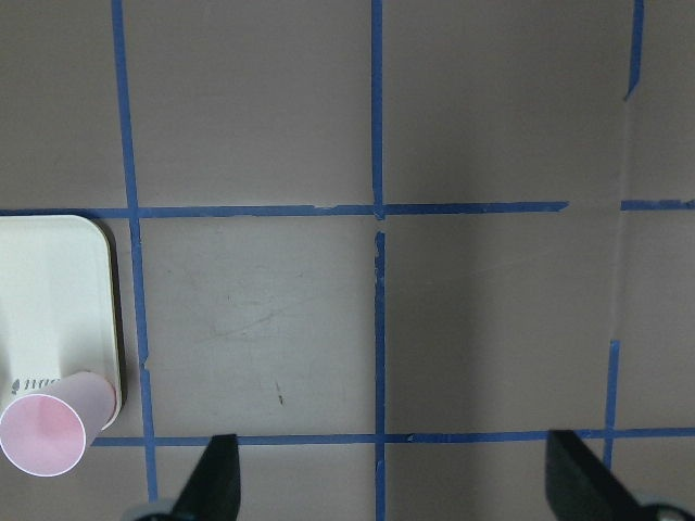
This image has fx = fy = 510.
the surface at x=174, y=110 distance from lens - 0.47 m
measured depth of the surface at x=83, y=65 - 0.47 m
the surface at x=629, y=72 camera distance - 0.47 m
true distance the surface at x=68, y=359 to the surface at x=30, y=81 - 0.27 m
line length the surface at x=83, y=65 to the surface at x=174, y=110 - 0.09 m
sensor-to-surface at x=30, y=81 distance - 0.47 m
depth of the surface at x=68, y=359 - 0.51 m
